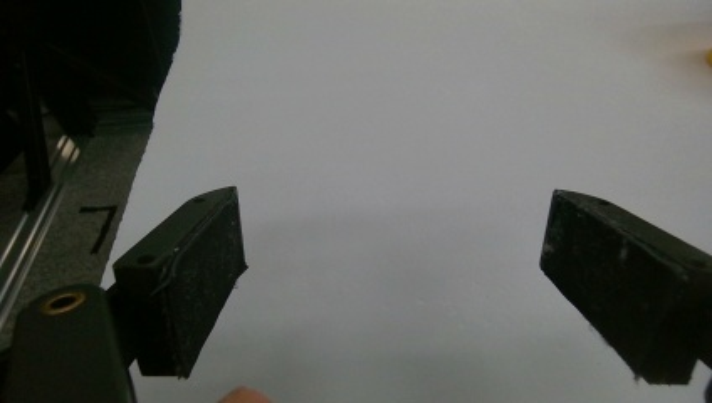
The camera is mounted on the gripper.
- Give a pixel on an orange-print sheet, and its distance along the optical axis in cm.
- There isn't an orange-print sheet in this view.
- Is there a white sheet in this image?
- yep
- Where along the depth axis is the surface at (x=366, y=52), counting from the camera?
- I'd estimate 27.8cm.
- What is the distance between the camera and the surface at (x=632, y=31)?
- Roughly 30.7cm.
